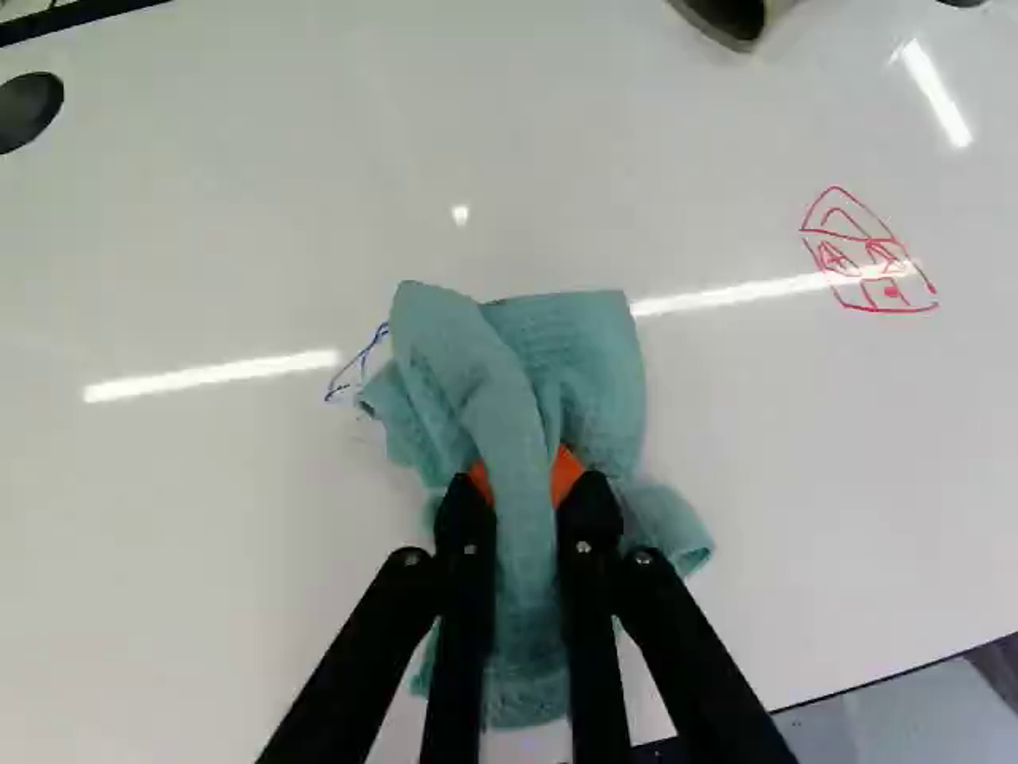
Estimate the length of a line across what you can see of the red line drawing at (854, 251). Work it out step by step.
Real size ≈ 9.2 cm
Endpoints: (816, 200), (900, 313)
Apparent size = √((900 − 816)² + (313 − 200)²) = 141 px
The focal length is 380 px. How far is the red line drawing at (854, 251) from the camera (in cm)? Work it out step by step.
Distance from the camera = focal length × real size / apparent size = 380 × 9.2 / 141 = 24.8 cm
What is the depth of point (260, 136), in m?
0.27
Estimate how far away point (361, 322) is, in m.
0.24
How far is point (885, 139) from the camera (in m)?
0.27
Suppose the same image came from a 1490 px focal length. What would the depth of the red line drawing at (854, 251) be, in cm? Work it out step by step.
Distance from the camera = focal length × real size / apparent size = 1490 × 9.2 / 141 = 97.2 cm
